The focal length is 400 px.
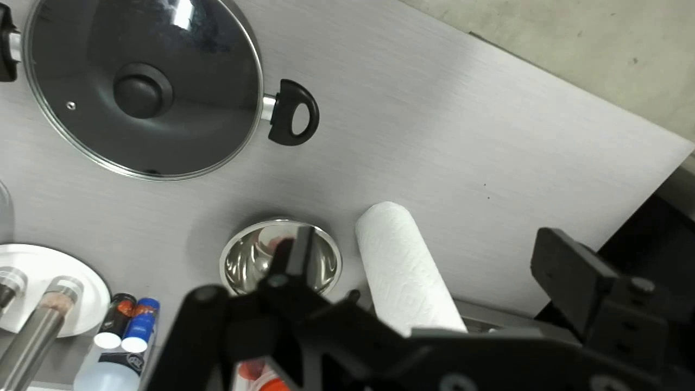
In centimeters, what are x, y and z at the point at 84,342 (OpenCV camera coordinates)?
(-48.3, 26.8, 73.1)

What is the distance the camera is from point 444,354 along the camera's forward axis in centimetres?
8.5

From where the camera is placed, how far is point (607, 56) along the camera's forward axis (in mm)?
1147

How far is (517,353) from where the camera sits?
0.09 metres

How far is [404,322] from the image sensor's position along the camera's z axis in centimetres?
41.9

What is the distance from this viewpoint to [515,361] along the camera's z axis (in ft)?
0.29

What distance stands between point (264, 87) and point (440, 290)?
0.32 m

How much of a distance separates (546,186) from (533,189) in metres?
0.02

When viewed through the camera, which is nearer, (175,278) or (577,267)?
(577,267)

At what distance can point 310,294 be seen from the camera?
110mm

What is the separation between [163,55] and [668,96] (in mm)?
1444

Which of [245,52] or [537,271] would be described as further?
[245,52]

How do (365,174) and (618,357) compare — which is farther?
(365,174)

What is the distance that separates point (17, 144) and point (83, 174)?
0.08 meters

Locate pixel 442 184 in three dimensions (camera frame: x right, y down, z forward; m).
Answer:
(0.143, -0.019, 0.609)

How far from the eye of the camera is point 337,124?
542 millimetres

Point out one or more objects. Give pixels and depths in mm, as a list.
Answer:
- black lid knob [139, 97]: 438 mm

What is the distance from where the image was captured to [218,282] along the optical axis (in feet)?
2.26
